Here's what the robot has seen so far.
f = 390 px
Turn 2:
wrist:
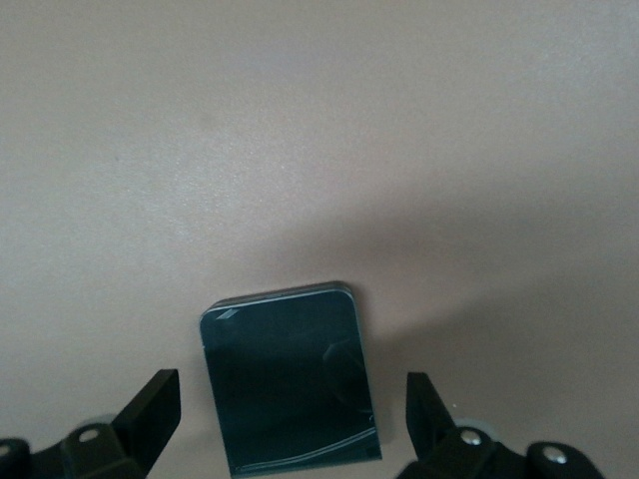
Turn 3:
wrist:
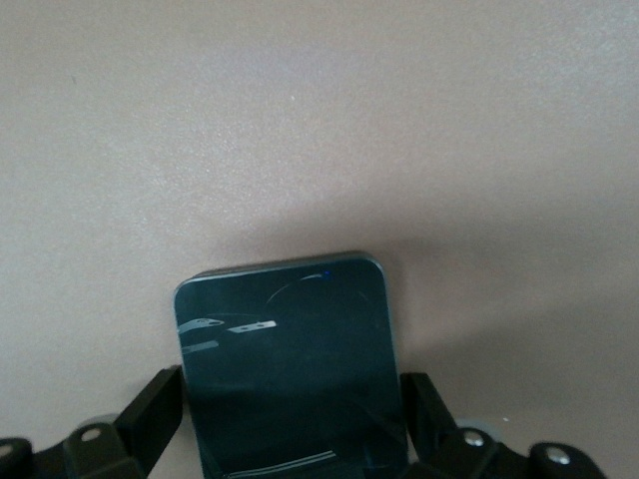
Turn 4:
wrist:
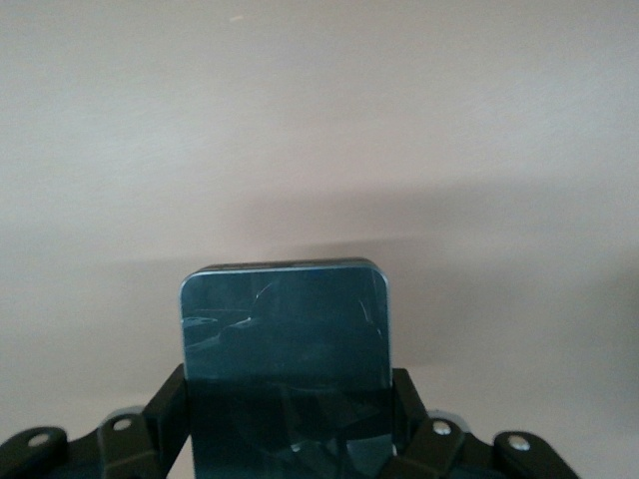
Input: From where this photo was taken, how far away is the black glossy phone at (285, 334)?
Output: About 13.3 centimeters.
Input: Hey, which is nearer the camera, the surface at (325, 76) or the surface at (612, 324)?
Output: The surface at (325, 76).
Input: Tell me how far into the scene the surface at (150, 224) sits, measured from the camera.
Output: About 23.7 centimeters.
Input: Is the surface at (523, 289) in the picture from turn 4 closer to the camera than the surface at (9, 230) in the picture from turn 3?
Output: No.
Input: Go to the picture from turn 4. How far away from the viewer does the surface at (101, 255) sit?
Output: About 23.8 centimeters.
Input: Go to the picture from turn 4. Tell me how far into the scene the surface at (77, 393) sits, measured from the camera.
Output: About 25.2 centimeters.
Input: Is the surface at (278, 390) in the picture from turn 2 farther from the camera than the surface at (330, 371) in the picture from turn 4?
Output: Yes.
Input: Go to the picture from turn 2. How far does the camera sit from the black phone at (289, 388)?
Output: About 17.5 centimeters.
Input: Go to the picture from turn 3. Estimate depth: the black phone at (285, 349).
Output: About 13.0 centimeters.
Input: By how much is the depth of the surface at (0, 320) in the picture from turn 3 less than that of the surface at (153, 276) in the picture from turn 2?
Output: 4.0 centimeters.
